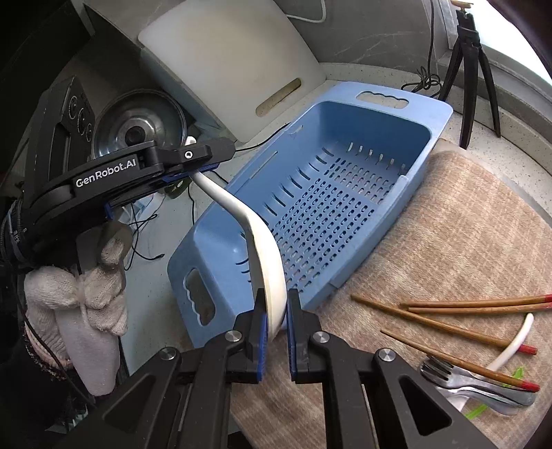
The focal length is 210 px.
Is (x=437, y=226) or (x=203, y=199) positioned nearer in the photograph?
(x=437, y=226)

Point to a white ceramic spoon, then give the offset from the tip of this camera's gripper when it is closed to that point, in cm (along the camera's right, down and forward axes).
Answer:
(266,263), offset (-0.7, -2.5, -1.9)

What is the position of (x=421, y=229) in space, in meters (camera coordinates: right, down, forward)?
(0.135, -0.010, 0.167)

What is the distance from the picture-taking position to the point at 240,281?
0.821ft

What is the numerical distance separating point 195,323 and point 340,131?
1.008ft

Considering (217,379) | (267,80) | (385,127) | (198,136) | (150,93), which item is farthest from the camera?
(198,136)

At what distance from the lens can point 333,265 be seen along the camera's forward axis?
0.148 metres

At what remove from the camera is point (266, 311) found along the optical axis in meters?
0.100

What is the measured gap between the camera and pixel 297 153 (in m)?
0.277

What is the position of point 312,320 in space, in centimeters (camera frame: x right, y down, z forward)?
(1.6, 3.7, 9.2)

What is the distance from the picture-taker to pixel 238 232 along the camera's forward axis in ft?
0.971

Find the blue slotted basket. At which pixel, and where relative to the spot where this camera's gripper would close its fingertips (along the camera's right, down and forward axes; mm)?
(438, 114), offset (170, -170, 18)

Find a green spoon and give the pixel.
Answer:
(478, 411)

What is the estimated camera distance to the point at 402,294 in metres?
0.158

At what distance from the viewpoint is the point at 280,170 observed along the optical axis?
27.7cm

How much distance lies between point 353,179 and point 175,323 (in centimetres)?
36.1

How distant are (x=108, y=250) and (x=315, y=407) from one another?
209 mm

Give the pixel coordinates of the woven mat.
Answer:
[466, 242]

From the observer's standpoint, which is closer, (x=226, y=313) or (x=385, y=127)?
(x=226, y=313)

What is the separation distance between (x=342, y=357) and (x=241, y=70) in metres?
0.463

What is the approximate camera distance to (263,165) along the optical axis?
261 millimetres

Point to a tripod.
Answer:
(466,69)
